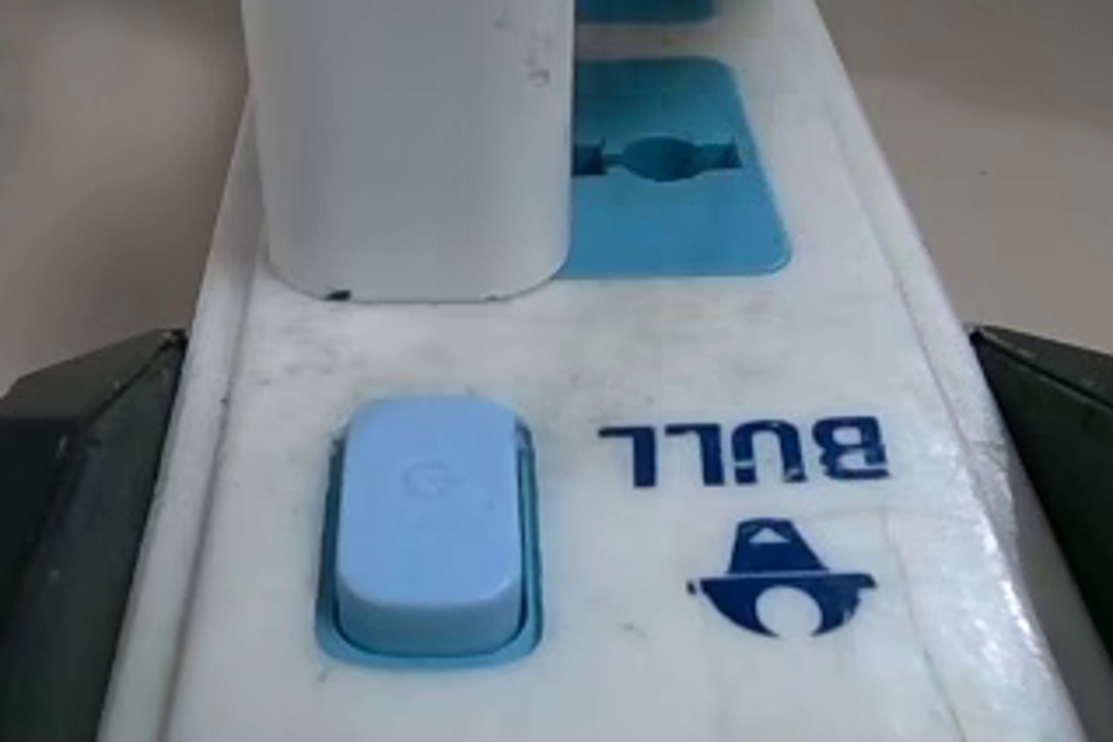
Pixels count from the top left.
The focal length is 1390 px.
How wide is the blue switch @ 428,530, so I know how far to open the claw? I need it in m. 0.011 m
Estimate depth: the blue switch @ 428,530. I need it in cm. 7.7 cm
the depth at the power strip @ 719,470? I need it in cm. 8.4 cm
